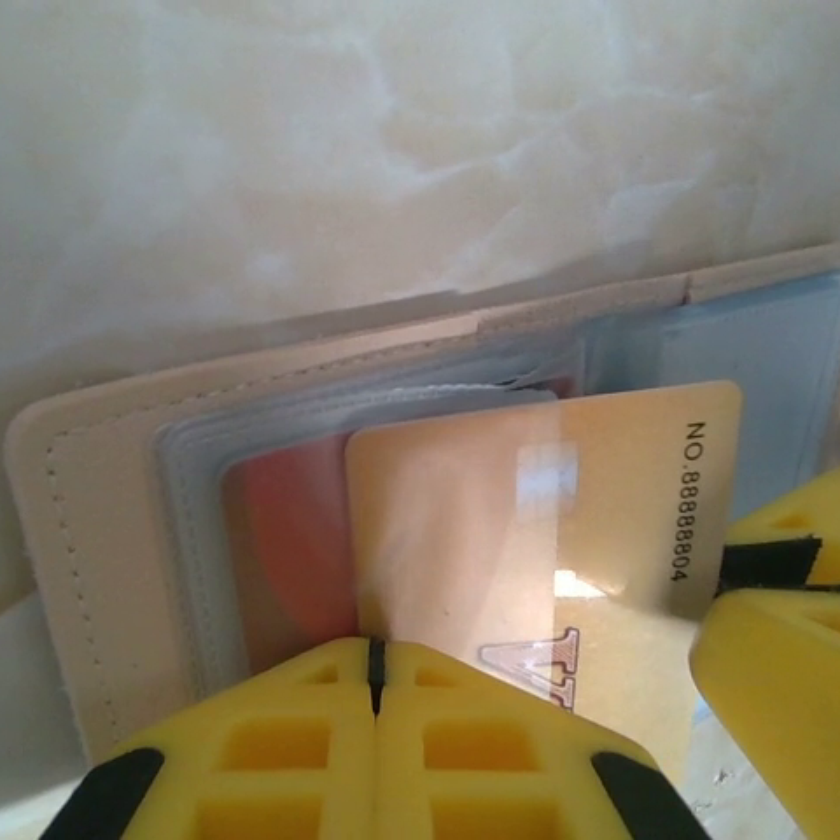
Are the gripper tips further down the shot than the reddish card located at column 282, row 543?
yes
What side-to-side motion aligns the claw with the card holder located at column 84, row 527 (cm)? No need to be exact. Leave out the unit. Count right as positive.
-3
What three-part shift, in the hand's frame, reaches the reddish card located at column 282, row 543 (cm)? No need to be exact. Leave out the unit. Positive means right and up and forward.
(-1, 2, 0)
